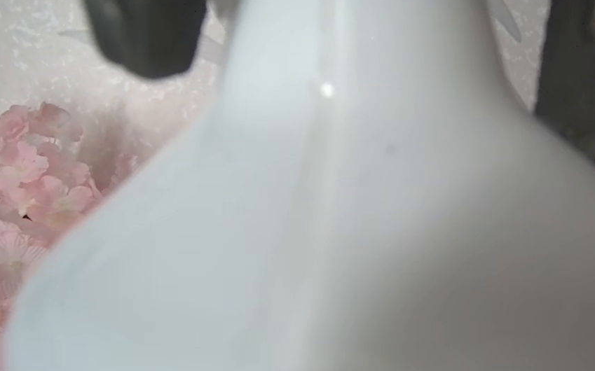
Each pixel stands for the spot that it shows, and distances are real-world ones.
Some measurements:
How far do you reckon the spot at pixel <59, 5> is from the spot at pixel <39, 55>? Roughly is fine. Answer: 5 cm.
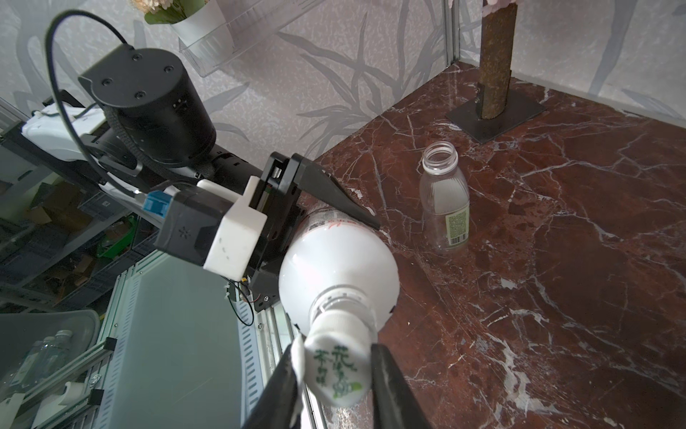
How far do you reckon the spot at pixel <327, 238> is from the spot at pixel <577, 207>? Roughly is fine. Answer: 46 cm.
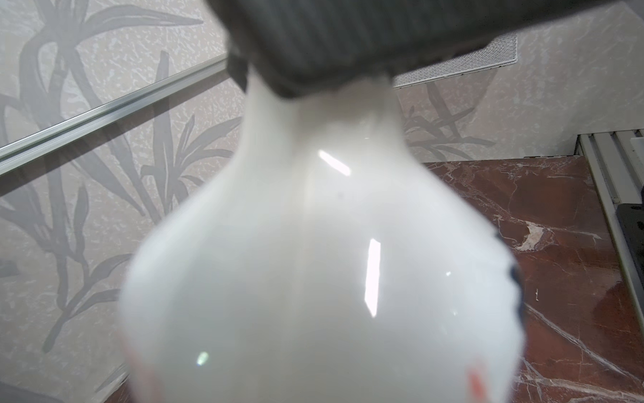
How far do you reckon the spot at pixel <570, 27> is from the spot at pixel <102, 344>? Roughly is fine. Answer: 103 cm.
